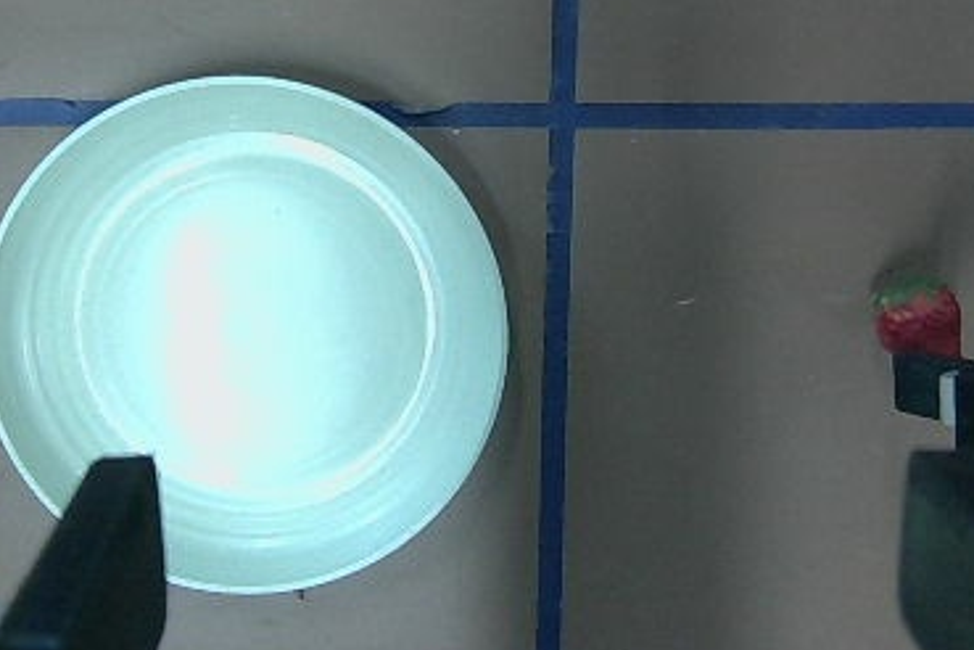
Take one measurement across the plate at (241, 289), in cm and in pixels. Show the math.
Real size ≈ 19.6 cm
Edges: (17, 197), (473, 463)
Size in pixels = sqrt((473 - 17)^2 + (463 - 197)^2) = 528 px
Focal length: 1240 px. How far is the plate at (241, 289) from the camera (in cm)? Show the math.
Depth = focal length * real size / size in pixels = 1240 * 19.6 / 528 = 46.0 cm
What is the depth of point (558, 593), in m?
0.502
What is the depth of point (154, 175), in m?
0.461
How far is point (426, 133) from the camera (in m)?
0.471
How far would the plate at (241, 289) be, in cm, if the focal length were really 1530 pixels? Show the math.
Depth = focal length * real size / size in pixels = 1530 * 19.6 / 528 = 56.8 cm
